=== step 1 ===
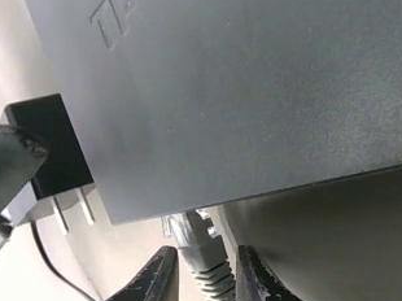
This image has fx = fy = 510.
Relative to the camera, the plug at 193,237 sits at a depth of 5.7 inches.
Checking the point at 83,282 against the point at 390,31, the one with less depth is the point at 390,31.
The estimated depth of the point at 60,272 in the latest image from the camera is 14.1 inches.
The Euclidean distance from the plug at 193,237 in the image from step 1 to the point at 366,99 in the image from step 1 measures 3.3 inches.
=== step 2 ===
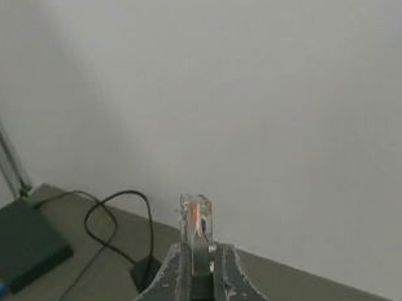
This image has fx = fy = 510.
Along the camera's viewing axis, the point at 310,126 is 20.8 inches out.
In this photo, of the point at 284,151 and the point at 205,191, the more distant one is the point at 205,191.
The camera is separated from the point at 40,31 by 26.2 inches.
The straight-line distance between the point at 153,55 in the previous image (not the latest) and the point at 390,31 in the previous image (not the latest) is 2.4 inches.
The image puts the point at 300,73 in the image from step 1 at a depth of 3.1 inches.
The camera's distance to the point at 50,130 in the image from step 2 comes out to 31.3 inches.
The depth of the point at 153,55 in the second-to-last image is 4.5 inches.
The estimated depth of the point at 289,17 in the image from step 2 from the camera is 18.5 inches.
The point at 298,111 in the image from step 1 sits 3.2 inches from the camera.
